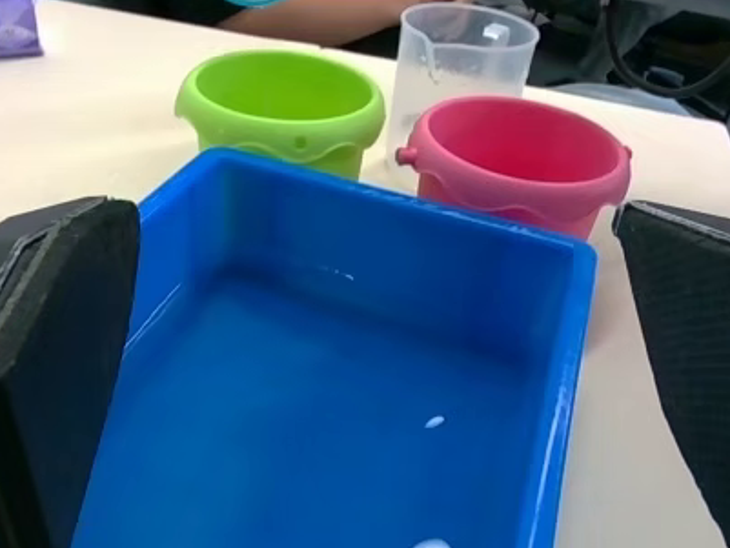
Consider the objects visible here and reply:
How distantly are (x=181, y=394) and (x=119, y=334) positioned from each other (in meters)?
0.212

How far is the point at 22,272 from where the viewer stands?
6.5cm

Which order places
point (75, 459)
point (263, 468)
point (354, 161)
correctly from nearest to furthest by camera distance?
point (75, 459), point (263, 468), point (354, 161)

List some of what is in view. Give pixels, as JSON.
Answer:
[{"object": "cup", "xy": [468, 55]}]

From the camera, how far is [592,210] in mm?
340

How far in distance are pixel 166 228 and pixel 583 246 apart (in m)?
0.180

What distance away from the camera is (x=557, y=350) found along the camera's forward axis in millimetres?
245

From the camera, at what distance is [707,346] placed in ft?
0.252

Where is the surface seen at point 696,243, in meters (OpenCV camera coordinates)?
(0.037, -0.003, 0.079)

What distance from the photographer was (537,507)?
17.8 cm

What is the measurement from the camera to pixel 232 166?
1.106 feet

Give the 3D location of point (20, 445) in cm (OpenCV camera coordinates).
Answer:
(-3.0, 1.5, 6.0)

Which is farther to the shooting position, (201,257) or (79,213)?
(201,257)

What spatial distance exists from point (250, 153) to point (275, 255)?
0.052 meters

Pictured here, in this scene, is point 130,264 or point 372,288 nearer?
point 130,264

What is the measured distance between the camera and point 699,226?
8.0 centimetres

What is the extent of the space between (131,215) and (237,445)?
19.5 cm

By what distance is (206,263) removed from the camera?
34.9 centimetres
